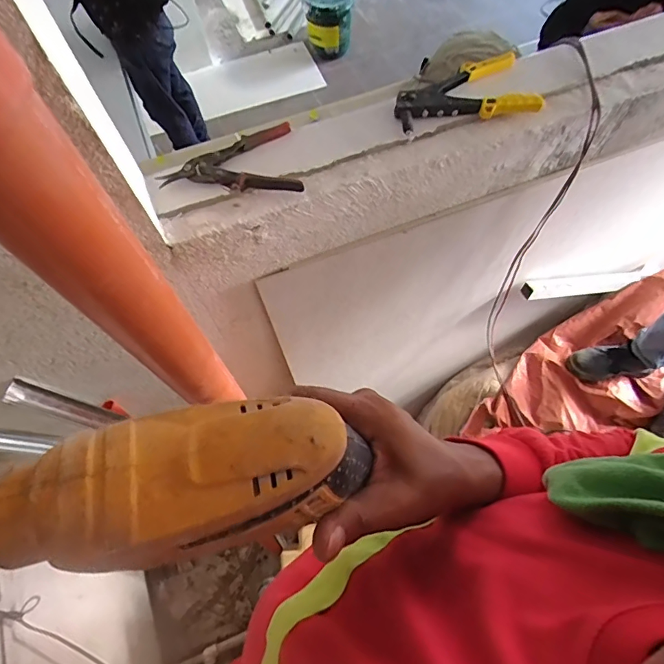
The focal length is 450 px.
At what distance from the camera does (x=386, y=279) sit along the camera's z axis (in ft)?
3.38

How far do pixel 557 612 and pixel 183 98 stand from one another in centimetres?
250.0

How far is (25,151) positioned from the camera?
1.130ft

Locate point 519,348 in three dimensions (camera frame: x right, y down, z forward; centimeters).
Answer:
(63.6, 5.7, 152.8)

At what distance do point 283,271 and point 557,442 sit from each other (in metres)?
0.62

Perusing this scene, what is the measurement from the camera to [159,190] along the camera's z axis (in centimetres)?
71.6

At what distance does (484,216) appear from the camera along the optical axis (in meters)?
0.94

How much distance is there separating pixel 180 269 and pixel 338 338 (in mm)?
522

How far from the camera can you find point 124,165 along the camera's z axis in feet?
2.22

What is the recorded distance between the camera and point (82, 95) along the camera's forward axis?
0.59m

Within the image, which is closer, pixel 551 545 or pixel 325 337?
pixel 551 545

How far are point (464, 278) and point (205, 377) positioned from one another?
0.67 metres

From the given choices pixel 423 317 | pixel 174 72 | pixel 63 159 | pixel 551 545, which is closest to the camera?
pixel 551 545

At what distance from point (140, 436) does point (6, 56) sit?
28.8 cm

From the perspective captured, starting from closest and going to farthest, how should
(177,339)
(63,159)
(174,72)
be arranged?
(63,159)
(177,339)
(174,72)

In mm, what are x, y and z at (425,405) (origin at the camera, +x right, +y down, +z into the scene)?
(333, 262, 1604)

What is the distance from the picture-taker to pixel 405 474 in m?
0.25

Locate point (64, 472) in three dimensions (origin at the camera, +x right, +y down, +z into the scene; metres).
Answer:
(-0.106, 0.056, 0.180)

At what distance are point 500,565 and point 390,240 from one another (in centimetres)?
73.2

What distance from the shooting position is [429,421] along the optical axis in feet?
4.89

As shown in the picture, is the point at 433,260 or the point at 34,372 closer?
the point at 34,372

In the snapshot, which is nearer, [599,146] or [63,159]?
[63,159]

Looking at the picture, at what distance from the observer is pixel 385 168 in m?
0.75
